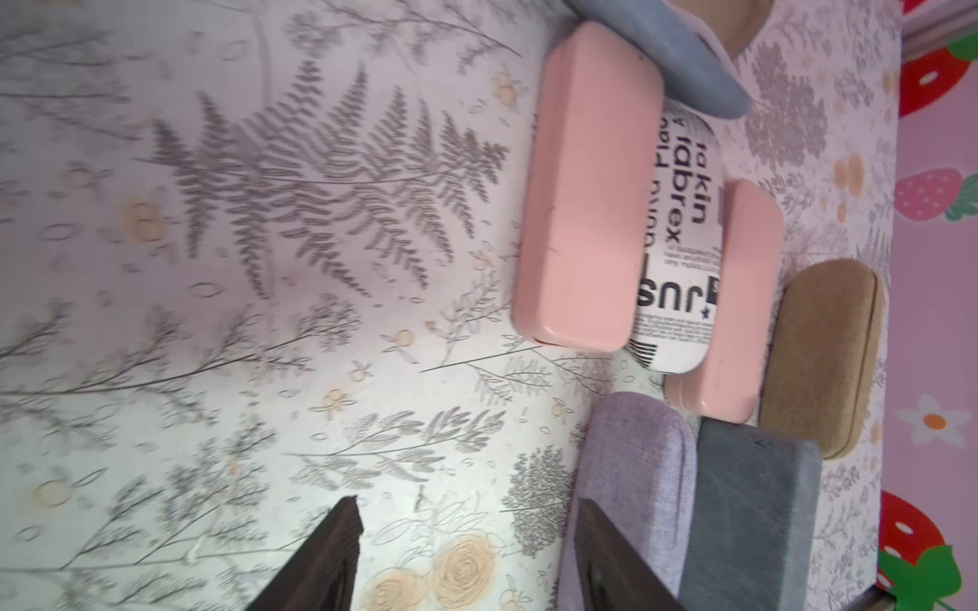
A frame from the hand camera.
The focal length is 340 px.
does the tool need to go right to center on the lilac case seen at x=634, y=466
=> yes
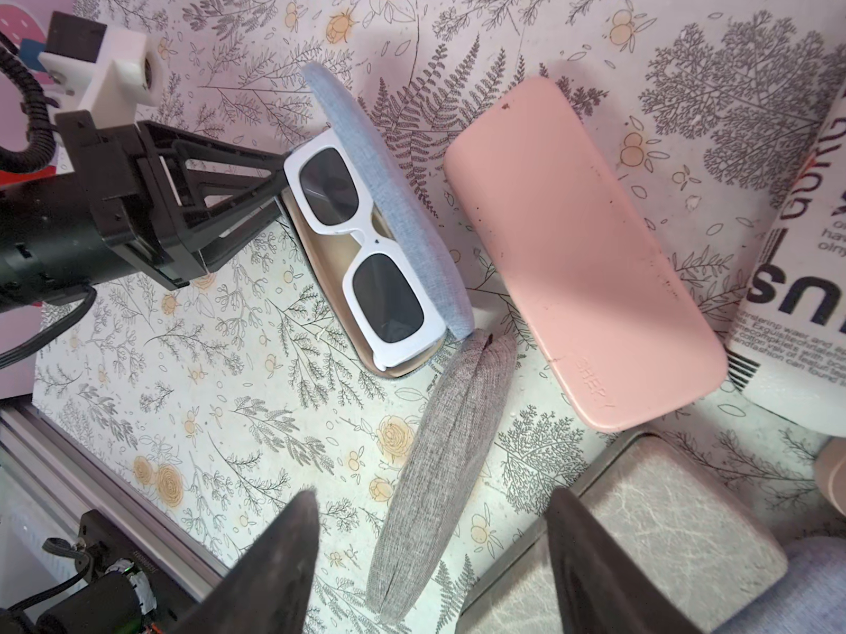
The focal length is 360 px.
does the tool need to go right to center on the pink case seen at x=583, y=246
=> yes
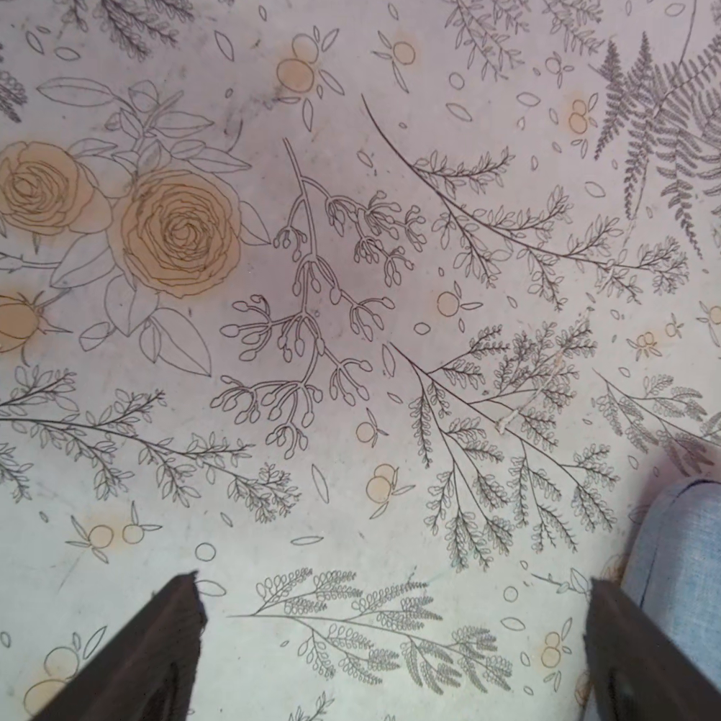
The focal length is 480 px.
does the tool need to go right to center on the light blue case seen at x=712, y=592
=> yes
